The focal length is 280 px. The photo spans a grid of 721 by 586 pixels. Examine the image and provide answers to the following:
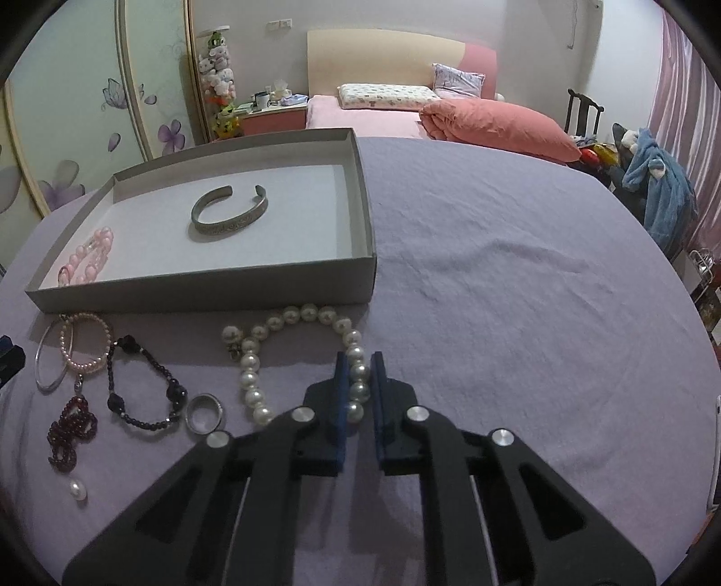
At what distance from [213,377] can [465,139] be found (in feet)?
3.721

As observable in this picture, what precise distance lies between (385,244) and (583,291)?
0.526 ft

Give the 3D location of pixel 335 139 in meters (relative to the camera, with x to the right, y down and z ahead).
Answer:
(-0.025, -0.162, 0.257)

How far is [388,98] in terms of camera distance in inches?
53.81

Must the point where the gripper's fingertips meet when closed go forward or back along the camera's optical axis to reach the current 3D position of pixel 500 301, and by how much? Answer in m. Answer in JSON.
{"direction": "forward", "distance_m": 0.025}

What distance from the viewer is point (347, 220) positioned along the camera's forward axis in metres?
0.195

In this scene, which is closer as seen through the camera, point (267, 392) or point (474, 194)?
point (267, 392)

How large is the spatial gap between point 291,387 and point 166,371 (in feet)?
0.237

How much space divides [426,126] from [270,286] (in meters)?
1.394

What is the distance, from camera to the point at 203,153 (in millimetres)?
247

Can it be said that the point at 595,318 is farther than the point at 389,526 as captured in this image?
Yes

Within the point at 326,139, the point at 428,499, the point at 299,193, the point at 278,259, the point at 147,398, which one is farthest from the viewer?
the point at 326,139

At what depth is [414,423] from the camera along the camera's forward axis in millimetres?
73

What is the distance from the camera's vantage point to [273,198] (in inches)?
8.56

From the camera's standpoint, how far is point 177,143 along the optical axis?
1324 millimetres

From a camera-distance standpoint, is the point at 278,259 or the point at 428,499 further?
the point at 278,259

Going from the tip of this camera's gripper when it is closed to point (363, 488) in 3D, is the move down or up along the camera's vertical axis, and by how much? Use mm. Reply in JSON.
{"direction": "down", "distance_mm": 42}

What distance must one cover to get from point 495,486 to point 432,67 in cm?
228.5

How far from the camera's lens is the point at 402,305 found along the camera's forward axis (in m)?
0.151

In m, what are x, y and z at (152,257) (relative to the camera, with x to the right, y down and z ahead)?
(-0.164, -0.029, 0.173)

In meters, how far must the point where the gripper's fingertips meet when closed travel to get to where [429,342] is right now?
0.037

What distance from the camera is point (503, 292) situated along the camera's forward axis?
6.26 inches

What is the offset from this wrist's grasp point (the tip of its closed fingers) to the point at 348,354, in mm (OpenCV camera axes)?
(-6, -9, -5)

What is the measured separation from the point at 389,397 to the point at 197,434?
0.092 metres

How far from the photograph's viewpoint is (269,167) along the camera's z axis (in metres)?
0.256

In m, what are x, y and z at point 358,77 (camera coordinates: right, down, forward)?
(-0.009, -1.545, 1.535)

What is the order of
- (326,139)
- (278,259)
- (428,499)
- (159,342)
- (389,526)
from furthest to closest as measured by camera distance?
(326,139)
(278,259)
(159,342)
(389,526)
(428,499)
